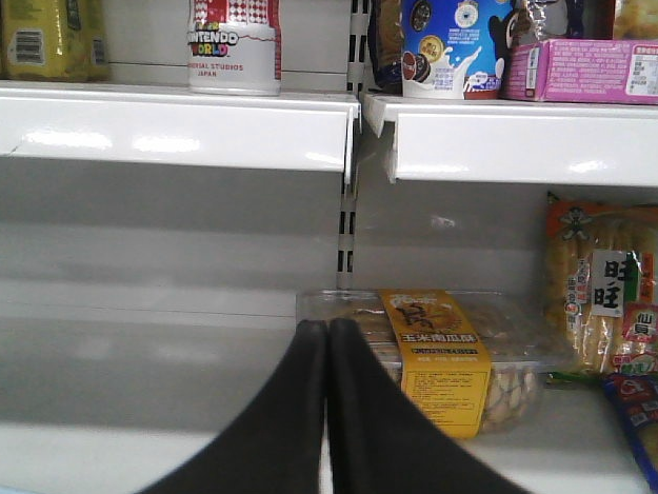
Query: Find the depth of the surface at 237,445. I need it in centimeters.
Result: Roughly 7.1 centimeters
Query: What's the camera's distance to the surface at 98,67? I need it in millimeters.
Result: Roughly 536 millimeters
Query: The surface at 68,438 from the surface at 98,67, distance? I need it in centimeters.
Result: Roughly 36.1 centimeters
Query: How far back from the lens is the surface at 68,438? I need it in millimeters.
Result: Roughly 464 millimeters
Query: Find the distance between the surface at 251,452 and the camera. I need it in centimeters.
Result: Roughly 6.8 centimeters
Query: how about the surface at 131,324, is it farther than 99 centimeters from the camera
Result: No
